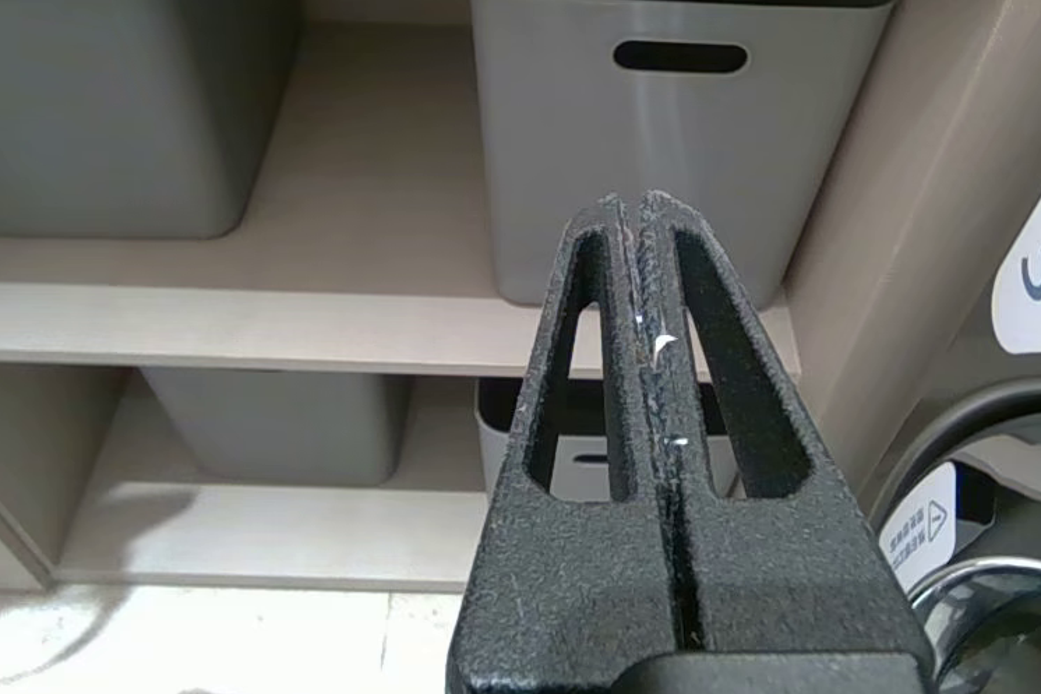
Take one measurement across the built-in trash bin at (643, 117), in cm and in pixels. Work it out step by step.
Real span ≈ 23.1 cm
Edges: (482, 117), (845, 119)
Span in the image = √((845 - 482)² + (119 - 117)²) = 363 px
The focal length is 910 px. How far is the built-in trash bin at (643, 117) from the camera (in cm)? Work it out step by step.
Distance from the camera = focal length × real span / span in the image = 910 × 23.1 / 363 = 57.9 cm
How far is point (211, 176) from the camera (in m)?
0.722
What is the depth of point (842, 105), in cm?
56.8
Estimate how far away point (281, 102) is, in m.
0.893
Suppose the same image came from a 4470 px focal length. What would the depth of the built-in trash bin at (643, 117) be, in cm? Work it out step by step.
Distance from the camera = focal length × real span / span in the image = 4470 × 23.1 / 363 = 284.5 cm
